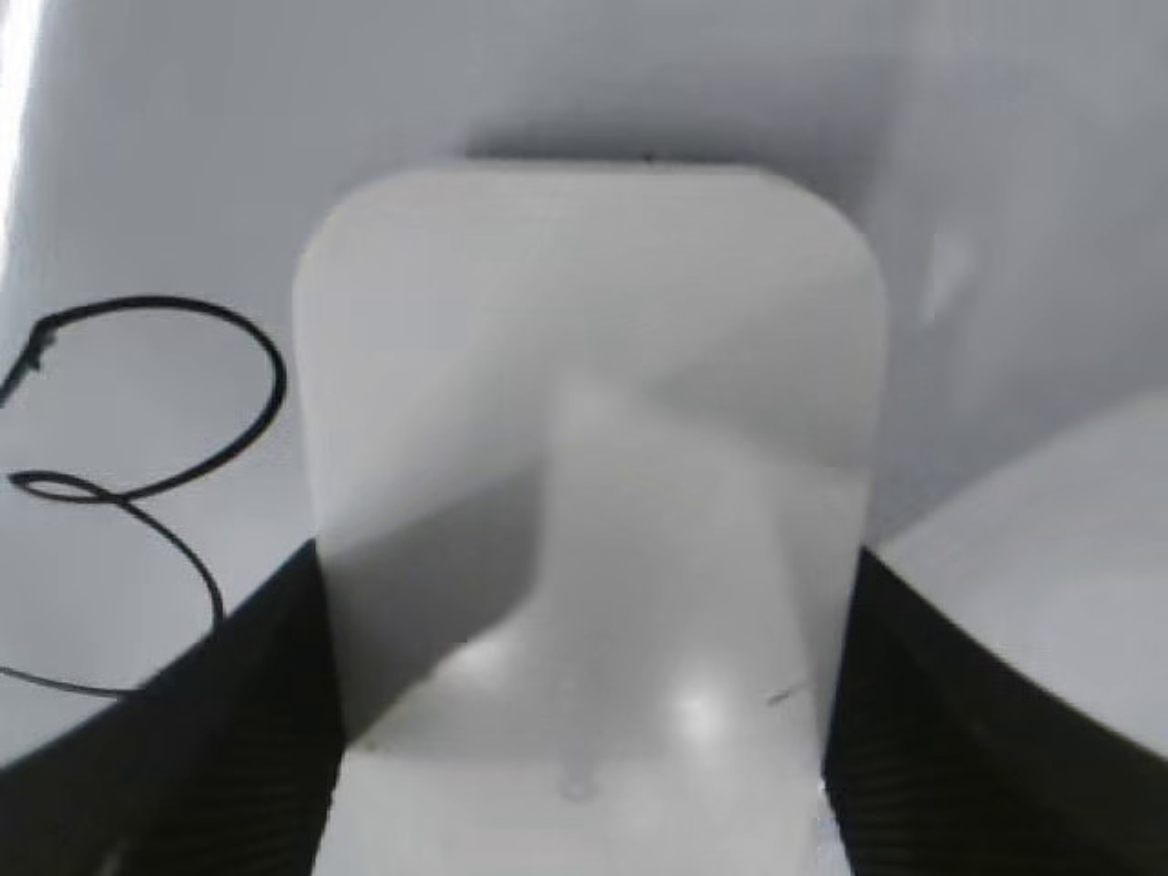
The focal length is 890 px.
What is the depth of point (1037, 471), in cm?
13.0
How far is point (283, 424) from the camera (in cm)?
14.1
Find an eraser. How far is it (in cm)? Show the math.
Pixel: (594, 475)
Edges: (314, 519), (864, 519)
Size in the image = 864 - 314 = 550 px
True size ≈ 6.1 cm
Distance = focal length · true size / size in the image = 890 · 6.1 / 550 = 9.9 cm
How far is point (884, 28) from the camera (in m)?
0.107
